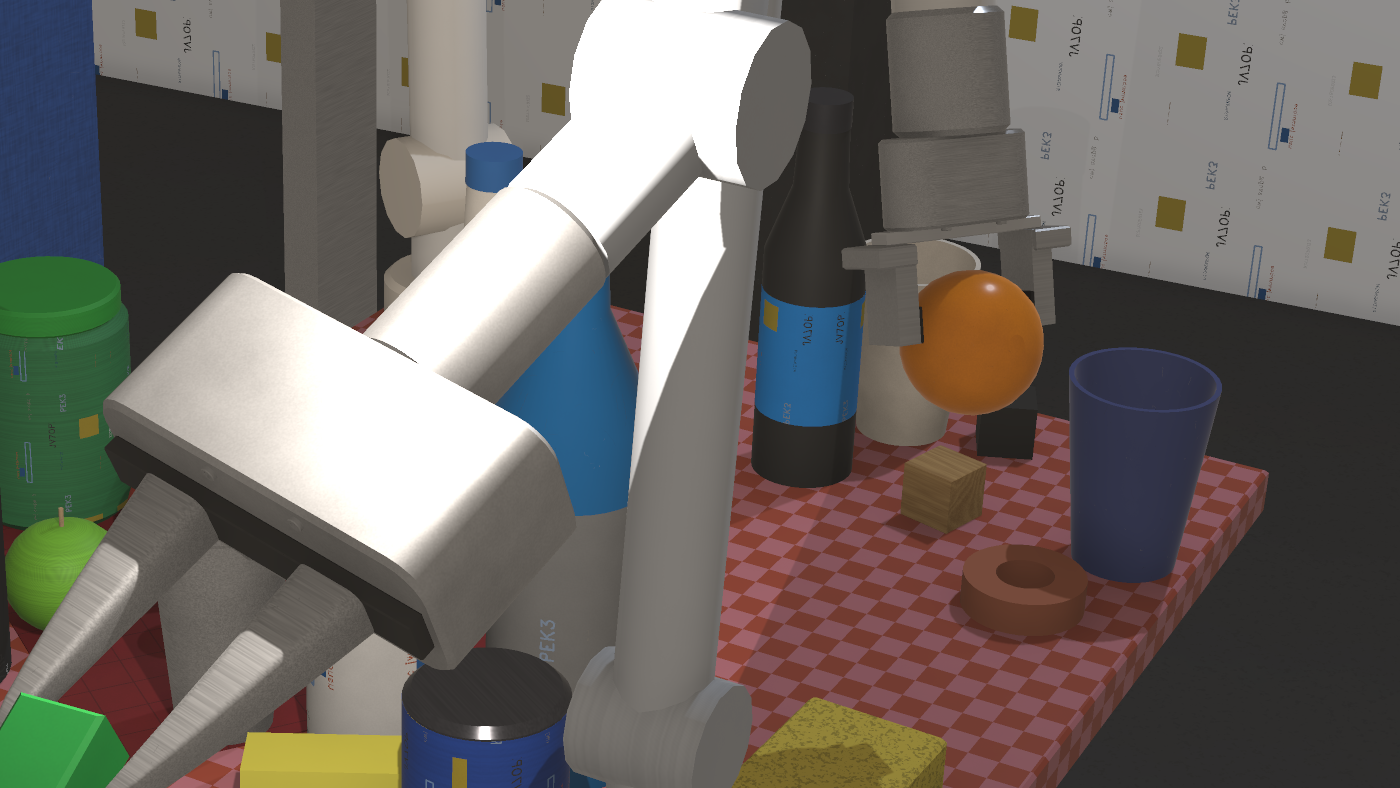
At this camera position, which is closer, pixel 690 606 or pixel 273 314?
pixel 273 314

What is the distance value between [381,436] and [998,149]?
22.98 inches

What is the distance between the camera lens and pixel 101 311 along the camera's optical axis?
1.53 meters

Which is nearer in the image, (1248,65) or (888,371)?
(888,371)

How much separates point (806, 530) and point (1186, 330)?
2.08 metres

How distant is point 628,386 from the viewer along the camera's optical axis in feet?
4.23

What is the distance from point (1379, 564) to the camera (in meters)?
3.06

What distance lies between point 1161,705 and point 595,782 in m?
1.51

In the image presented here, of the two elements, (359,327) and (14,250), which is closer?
(359,327)

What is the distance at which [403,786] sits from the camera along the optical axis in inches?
48.86

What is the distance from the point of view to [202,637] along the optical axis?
1347 mm

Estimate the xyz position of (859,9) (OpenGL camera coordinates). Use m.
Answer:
(0.170, 0.410, -3.026)

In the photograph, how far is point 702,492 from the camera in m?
1.10

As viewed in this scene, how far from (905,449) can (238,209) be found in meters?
2.26

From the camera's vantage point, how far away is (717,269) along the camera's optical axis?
1.07 m

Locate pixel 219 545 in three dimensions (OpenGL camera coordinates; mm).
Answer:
(-235, -74, -1390)

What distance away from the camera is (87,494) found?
155.7 centimetres
